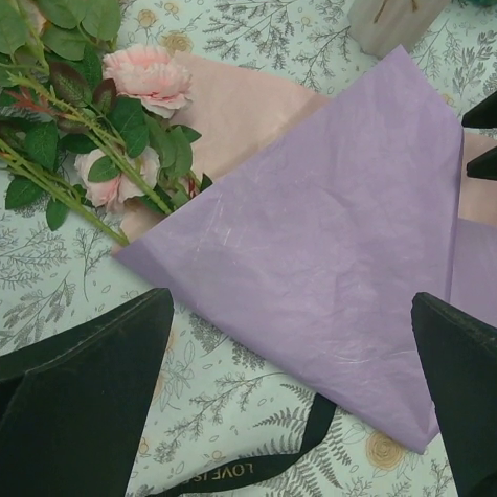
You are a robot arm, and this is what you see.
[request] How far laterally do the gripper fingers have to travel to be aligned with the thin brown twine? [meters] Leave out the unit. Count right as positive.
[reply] +0.080
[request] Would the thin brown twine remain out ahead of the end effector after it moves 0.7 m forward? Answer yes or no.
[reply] No
